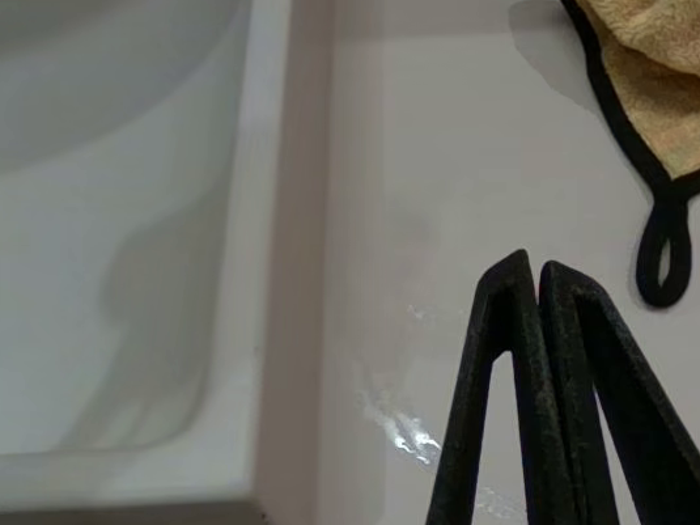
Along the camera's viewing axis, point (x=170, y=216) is 14 in out.
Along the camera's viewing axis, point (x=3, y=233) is 15 in out.
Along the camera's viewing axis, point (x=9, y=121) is 17 in out.
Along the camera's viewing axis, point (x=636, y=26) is 12 in out.
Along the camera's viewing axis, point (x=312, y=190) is 12 in out.
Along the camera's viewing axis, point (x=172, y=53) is 16 in out.
